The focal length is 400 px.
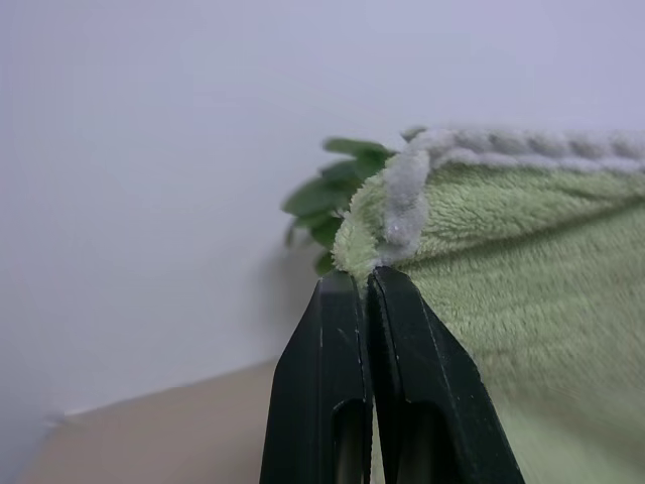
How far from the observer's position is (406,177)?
8.4 cm

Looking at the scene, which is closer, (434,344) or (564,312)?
(434,344)

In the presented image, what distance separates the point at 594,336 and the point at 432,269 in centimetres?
4.8

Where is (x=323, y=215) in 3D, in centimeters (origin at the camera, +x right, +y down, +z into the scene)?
(0.0, -2.9, 39.4)

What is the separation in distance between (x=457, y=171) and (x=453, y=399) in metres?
0.05

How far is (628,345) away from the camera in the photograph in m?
0.10

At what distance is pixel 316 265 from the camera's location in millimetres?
394

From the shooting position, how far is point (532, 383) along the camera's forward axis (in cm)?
10.4

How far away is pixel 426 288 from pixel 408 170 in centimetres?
3.1

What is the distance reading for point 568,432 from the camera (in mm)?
110

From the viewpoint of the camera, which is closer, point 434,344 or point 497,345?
point 434,344

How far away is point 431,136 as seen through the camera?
0.09m

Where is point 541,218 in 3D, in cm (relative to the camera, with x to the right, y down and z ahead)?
(5.2, -0.6, 9.5)

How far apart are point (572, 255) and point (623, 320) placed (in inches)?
0.87

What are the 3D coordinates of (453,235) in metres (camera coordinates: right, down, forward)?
(0.030, -0.002, 0.093)

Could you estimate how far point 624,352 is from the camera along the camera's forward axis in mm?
103

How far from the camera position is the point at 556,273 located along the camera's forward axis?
10.1cm

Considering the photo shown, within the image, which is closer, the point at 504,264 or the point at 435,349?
the point at 435,349

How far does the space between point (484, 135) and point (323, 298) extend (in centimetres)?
5.2

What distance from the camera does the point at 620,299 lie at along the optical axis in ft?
0.33

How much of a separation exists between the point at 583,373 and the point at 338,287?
0.07 m
